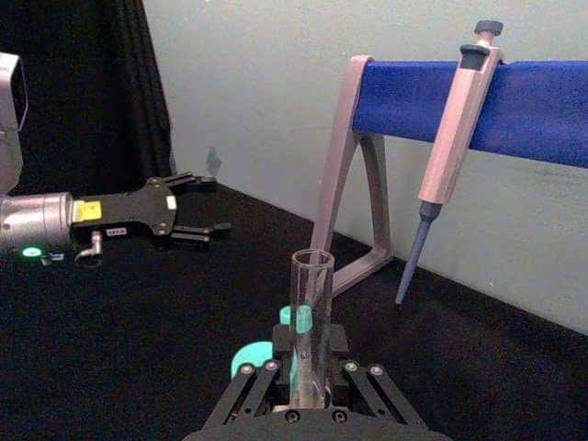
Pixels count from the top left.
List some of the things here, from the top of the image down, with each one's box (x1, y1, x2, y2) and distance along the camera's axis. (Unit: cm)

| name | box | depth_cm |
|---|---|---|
| black curtain | [0, 0, 171, 195] | 88.5 |
| pipette | [396, 20, 503, 305] | 25.7 |
| turquoise plastic object | [21, 247, 42, 258] | 32.9 |
| turquoise plastic object | [279, 305, 312, 334] | 12.0 |
| turquoise plastic object | [231, 341, 273, 379] | 20.1 |

